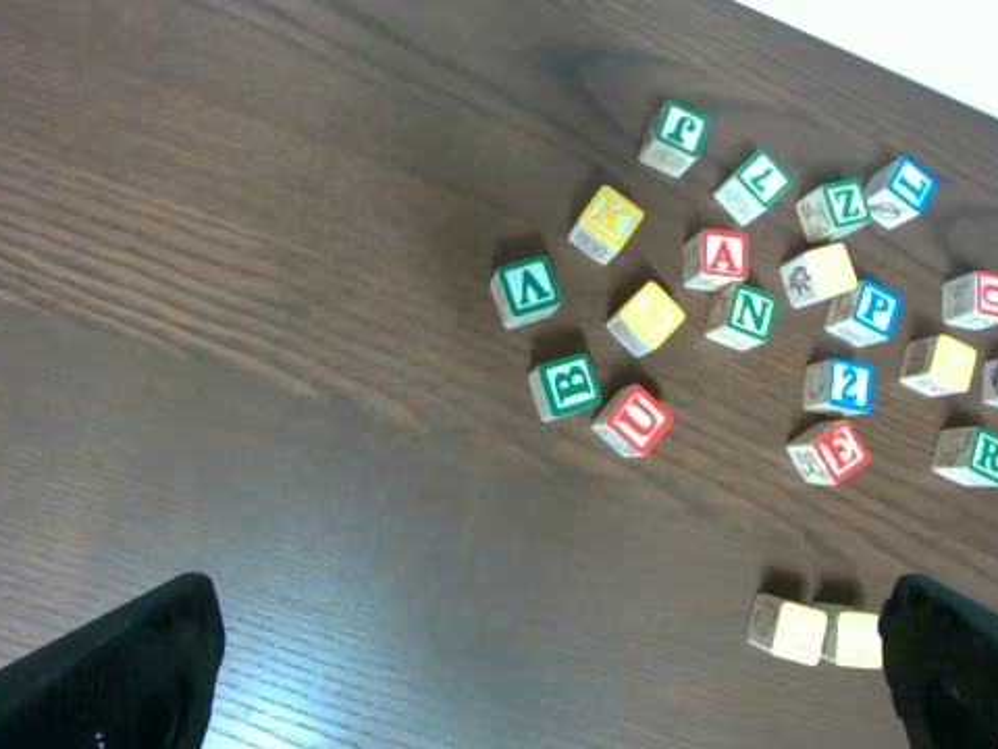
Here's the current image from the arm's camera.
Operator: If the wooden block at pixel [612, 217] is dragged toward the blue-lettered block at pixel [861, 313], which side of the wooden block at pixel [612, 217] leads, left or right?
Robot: right
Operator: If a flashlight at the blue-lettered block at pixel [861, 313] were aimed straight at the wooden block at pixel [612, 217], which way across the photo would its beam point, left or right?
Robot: left
